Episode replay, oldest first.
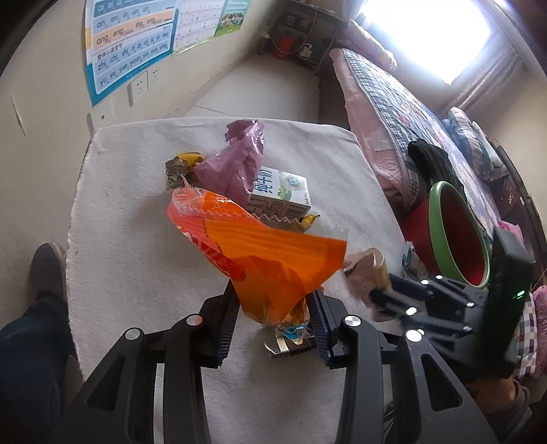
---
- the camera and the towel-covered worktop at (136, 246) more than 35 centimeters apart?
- Nope
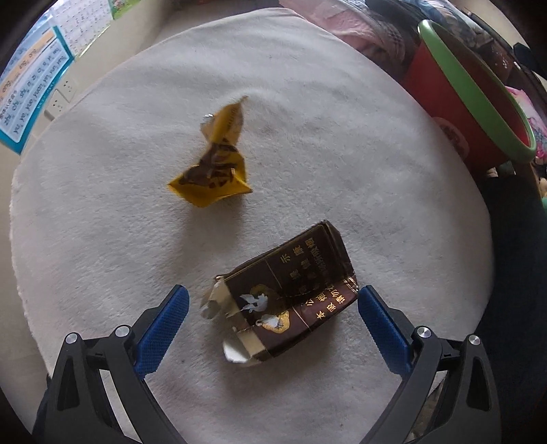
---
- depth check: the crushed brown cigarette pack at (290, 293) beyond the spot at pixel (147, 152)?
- Nope
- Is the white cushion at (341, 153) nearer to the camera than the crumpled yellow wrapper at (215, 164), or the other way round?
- The crumpled yellow wrapper is nearer the lens.
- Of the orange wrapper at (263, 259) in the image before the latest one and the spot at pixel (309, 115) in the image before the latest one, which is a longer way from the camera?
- Farther: the spot at pixel (309, 115) in the image before the latest one
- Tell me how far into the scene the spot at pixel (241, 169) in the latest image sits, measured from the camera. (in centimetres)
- It's roughly 13.1 centimeters from the lens.
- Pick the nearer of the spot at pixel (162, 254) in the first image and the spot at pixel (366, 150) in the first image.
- The spot at pixel (162, 254) in the first image, I think.
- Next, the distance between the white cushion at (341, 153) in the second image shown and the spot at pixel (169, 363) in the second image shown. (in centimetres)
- Around 20.1 centimeters.
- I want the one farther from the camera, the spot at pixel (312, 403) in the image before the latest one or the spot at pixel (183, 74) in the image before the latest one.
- That's the spot at pixel (183, 74) in the image before the latest one.
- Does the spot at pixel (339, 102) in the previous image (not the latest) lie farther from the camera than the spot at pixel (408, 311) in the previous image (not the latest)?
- Yep
